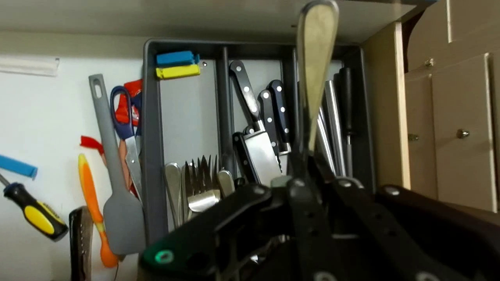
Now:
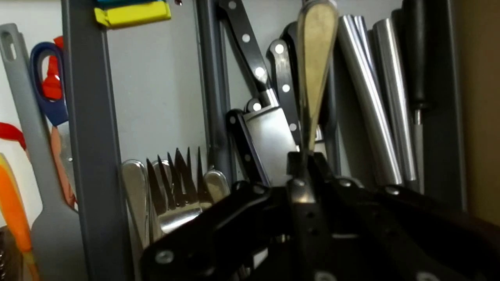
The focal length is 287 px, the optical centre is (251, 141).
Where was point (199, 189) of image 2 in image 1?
[213, 182]
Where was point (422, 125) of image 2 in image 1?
[351, 145]
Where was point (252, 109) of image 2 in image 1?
[249, 132]
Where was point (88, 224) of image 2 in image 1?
[148, 201]
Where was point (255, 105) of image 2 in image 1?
[250, 130]
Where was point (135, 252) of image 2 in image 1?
[170, 224]
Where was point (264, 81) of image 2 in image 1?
[256, 115]
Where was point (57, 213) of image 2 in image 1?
[121, 196]
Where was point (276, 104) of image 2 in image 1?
[263, 130]
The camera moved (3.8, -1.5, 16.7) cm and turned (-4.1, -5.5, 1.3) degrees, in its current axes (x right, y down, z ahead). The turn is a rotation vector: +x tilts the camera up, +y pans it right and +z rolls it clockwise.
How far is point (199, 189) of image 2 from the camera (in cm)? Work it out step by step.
Match in image 1: (213, 182)
Lens distortion: small
Without the rotation = (213, 182) rotated by (4.1, 5.5, -1.3) degrees = (242, 161)
Parallax in x = 242 - 199 = 43 px
Pixels from centre = 242 - 251 = -9 px
Depth = (focal length * move right - pixels from centre * move ahead) / parallax = (287 * 3.8 - (-9) * 16.7) / 43 = (1090.6 - (-150.3)) / 43 = 1240.9 / 43 = 28.9 cm
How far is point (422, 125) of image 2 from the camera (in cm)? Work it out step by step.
Match in image 1: (351, 145)
Lens distortion: small
Without the rotation = (351, 145) rotated by (4.1, 5.5, -1.3) degrees = (383, 121)
Parallax in x = 383 - 422 = -39 px
Pixels from centre = 383 - 251 = 132 px
Depth = (focal length * move right - pixels from centre * move ahead) / parallax = (287 * 3.8 - 132 * 16.7) / (-39) = (1090.6 - 2204.4) / (-39) = -1113.8 / (-39) = 28.6 cm
